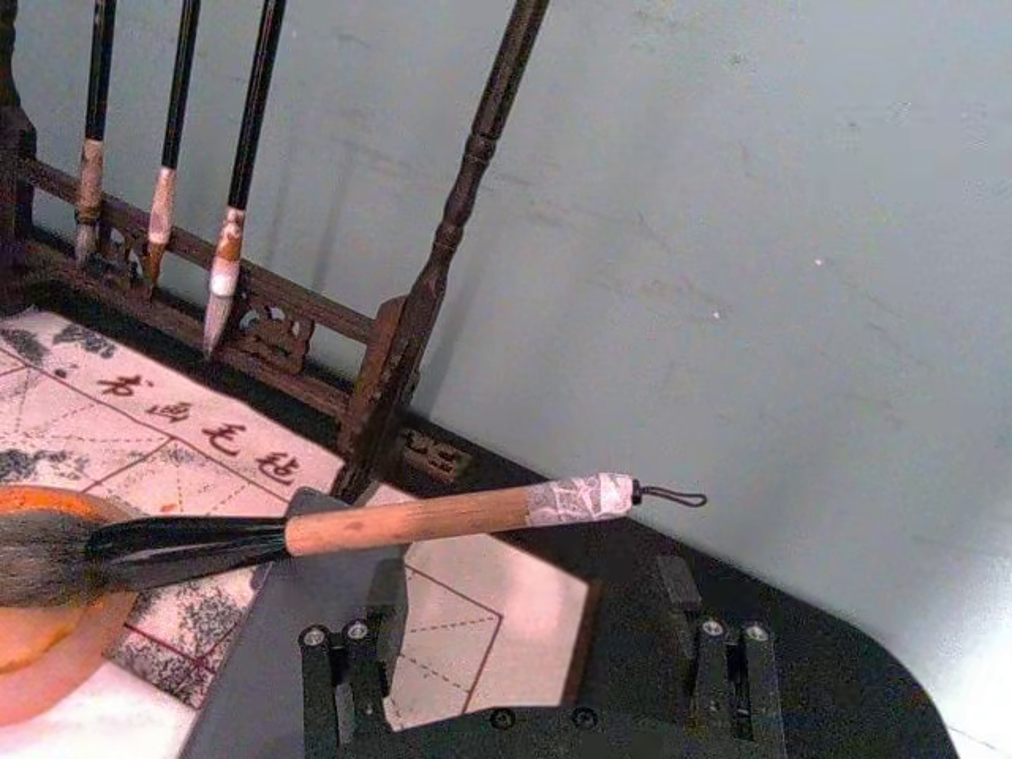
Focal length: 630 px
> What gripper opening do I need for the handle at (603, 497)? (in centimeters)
1.3 centimeters
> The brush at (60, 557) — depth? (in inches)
8.5 inches
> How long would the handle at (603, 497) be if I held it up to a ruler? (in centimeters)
11.6 centimeters
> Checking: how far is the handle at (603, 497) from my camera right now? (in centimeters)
19.1 centimeters
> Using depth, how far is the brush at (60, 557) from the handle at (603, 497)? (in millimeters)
189 millimeters
